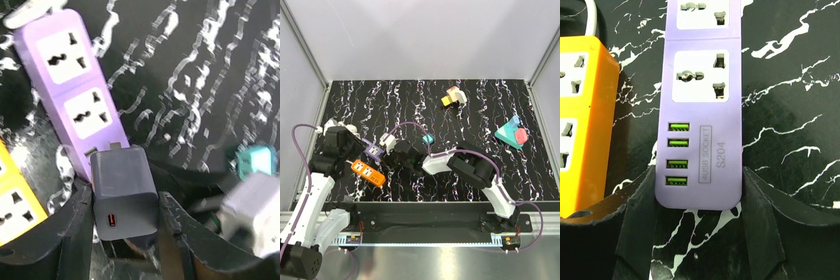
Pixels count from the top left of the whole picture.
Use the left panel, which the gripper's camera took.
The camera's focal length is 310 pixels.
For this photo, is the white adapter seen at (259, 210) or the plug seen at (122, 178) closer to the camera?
plug
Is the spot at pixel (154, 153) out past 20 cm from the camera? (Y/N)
Y.
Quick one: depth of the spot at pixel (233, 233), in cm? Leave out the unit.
17.5
